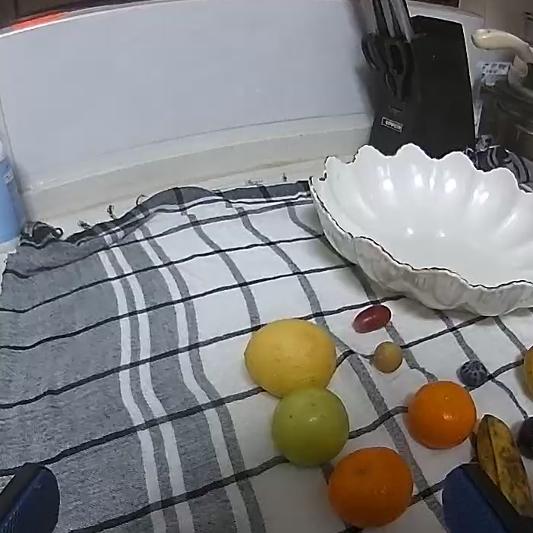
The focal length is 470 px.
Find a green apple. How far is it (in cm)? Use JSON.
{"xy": [310, 427], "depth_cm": 26.7}
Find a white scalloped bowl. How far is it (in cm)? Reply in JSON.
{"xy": [446, 217], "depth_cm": 50.5}
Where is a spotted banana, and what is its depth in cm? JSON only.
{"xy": [505, 468], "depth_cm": 24.6}
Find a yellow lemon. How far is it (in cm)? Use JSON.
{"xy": [291, 355], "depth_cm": 29.6}
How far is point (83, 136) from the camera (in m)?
0.525
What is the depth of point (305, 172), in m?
0.626
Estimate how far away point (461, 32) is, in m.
0.498
